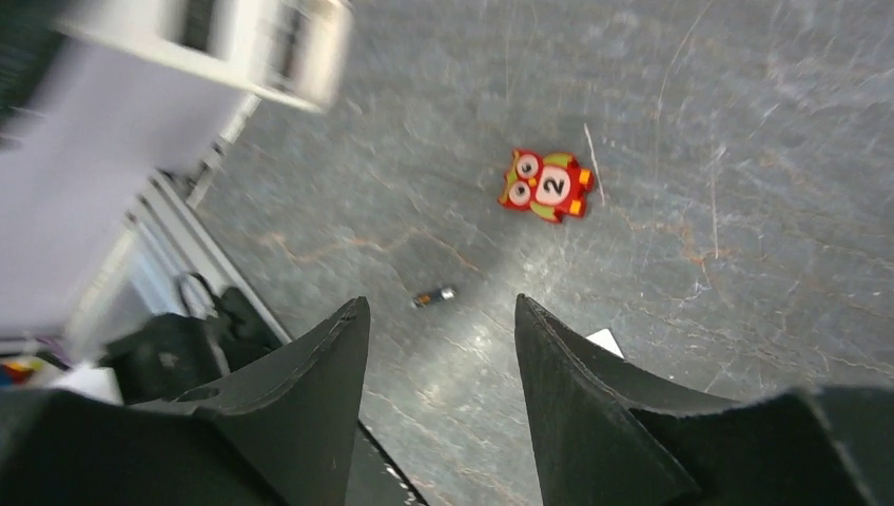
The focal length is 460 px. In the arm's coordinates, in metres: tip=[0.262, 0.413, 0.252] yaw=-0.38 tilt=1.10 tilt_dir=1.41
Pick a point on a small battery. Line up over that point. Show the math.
Small battery: pixel (442, 294)
Where the gripper would land: (562, 320)
Error right in the picture ≈ -0.102 m
Error up in the picture ≈ 0.025 m
Picture right, in the arm's axes = (cos(yaw), sin(yaw)) = (cos(-0.38), sin(-0.38)) = (0.929, -0.371)
Picture up, in the arm's axes = (-sin(yaw), cos(yaw)) = (0.371, 0.929)
Move = error right × picture right + error up × picture up = -0.102 × (0.929, -0.371) + 0.025 × (0.371, 0.929) = (-0.085, 0.061) m
Goal = tip + move = (0.262, 0.413) + (-0.085, 0.061) = (0.177, 0.474) m
Distance to move = √((-0.085)² + 0.061²) = 0.105 m
Lined up to begin with (within 0.02 m)? 0.105 ≥ 0.02, so no
